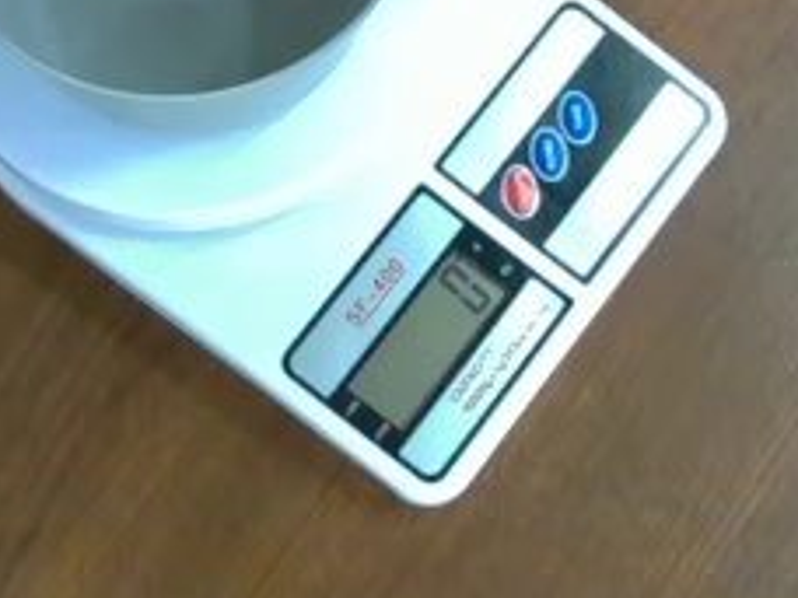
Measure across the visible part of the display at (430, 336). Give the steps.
Actual span ≈ 5.1 cm
Endpoints: (375, 411), (480, 271)
Span in the image = √((480 − 375)² + (411 − 271)²) = 175 px
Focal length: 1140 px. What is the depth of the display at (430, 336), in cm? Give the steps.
Depth = focal length × actual span / span in the image = 1140 × 5.1 / 175 = 33.2 cm
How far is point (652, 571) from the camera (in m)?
0.325
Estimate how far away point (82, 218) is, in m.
0.320
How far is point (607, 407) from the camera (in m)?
0.335
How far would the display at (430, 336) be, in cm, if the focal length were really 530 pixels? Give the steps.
Depth = focal length × actual span / span in the image = 530 × 5.1 / 175 = 15.4 cm
